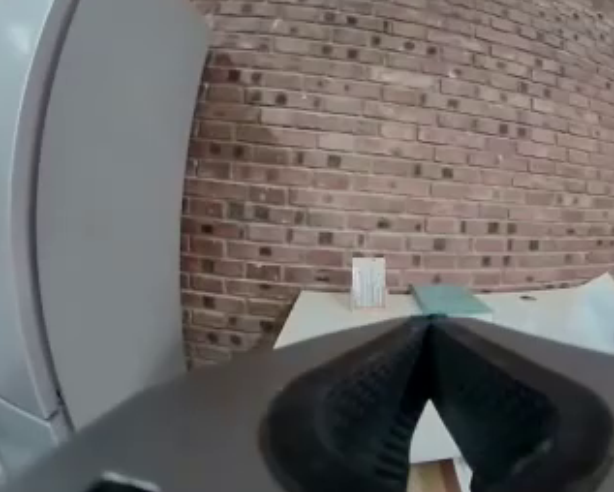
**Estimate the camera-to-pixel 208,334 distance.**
999mm

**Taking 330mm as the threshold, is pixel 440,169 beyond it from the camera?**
yes

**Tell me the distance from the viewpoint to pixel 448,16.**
697mm

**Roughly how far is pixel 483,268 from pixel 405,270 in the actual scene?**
270mm

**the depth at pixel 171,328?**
868mm

